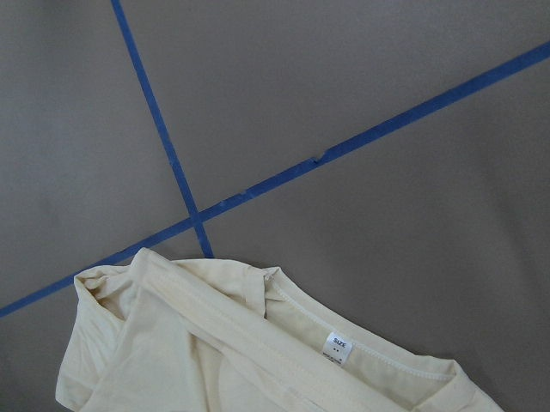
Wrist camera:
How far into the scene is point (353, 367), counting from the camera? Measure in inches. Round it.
12
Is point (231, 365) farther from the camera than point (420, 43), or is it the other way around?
point (231, 365)
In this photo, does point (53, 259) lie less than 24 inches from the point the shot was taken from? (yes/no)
yes
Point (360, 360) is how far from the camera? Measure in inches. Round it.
12
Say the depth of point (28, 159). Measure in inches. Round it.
18
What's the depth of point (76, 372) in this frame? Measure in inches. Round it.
17
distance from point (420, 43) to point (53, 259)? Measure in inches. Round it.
17
